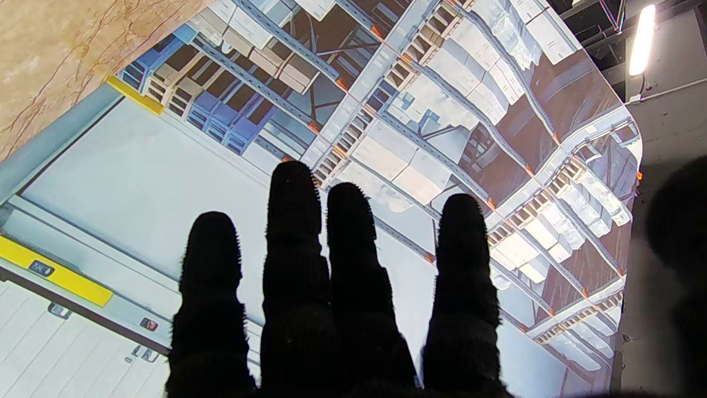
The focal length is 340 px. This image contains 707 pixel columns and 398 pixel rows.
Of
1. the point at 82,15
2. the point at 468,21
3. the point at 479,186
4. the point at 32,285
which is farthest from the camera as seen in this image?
the point at 468,21

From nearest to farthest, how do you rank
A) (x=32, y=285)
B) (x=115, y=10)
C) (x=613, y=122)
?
(x=115, y=10) → (x=32, y=285) → (x=613, y=122)

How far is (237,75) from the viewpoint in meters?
0.48

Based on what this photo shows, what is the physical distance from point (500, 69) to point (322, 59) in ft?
1.56

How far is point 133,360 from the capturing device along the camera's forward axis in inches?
14.70

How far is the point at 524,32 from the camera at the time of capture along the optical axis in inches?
35.24

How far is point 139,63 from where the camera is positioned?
1.414ft

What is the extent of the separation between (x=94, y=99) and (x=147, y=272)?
0.700ft

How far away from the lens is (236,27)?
0.50 metres

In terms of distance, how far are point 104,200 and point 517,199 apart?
72.0cm

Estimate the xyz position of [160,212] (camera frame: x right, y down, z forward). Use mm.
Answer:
(-234, 16, 411)

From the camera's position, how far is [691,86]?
9.926ft

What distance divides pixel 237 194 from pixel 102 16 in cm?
22.9

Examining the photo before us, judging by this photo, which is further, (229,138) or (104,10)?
(229,138)

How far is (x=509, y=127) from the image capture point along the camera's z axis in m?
0.75

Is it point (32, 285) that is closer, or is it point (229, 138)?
point (32, 285)

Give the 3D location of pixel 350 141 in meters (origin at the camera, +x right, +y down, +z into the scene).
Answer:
(-0.005, -0.092, 0.539)

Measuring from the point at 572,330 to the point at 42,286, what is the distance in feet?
3.01

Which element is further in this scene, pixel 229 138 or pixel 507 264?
pixel 507 264

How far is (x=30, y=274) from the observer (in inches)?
13.77

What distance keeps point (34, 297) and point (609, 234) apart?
3.767ft

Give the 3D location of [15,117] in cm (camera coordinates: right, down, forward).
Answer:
(-31.2, -7.5, 31.1)

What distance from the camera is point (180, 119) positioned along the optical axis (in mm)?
439
